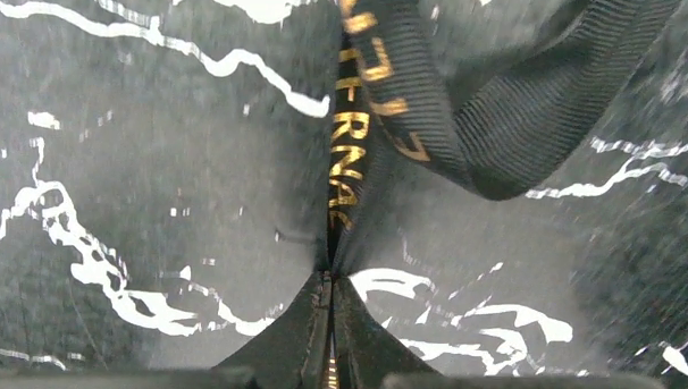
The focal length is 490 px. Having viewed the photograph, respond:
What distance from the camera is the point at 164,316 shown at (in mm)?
159

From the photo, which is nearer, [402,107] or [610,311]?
[402,107]

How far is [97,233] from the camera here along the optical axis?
0.142 metres

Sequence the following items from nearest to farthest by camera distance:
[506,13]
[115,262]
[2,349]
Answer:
[506,13] < [115,262] < [2,349]

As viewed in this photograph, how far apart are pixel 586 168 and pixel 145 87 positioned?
0.111m

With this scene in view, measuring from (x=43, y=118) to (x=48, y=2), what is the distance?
2.9 centimetres

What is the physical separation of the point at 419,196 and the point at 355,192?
0.68 inches

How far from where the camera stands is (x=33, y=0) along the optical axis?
0.360 feet

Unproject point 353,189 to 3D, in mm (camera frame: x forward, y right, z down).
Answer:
(129, 3, -1)

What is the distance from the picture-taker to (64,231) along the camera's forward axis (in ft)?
0.467

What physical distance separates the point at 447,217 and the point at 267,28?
0.219 feet

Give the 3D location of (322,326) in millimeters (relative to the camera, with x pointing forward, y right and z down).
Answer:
(101, -4, 28)

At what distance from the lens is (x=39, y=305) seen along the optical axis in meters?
0.158

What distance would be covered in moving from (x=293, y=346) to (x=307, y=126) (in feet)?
0.186

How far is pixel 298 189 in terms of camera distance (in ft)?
0.433

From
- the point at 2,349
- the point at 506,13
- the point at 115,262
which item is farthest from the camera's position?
the point at 2,349

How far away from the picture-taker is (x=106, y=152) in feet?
0.422

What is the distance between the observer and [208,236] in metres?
0.141

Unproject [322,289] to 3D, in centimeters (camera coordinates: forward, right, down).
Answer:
(12.8, -0.6, 2.5)

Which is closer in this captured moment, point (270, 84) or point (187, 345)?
point (270, 84)

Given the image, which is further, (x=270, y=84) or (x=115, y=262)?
(x=115, y=262)

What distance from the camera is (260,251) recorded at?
0.143m
